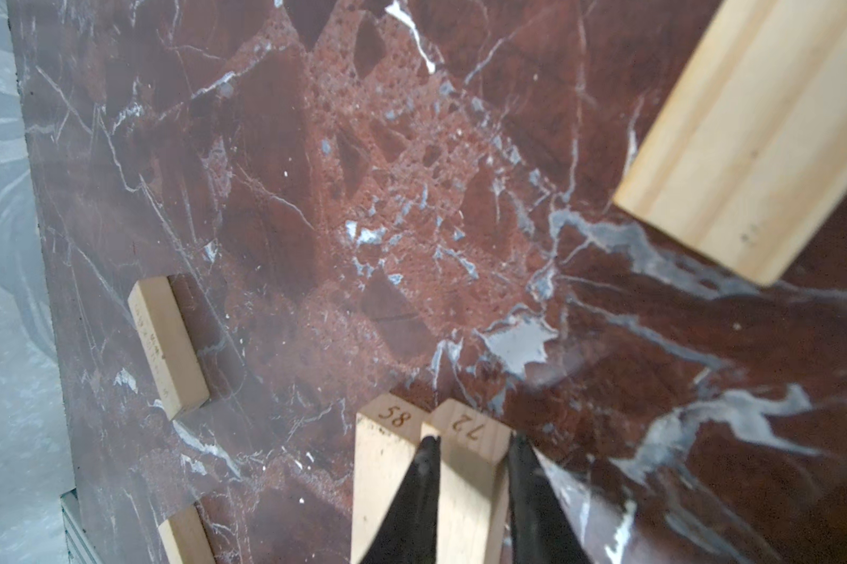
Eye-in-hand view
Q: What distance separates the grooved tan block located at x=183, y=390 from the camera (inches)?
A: ~7.9 inches
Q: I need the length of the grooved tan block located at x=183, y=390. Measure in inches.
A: ~3.0 inches
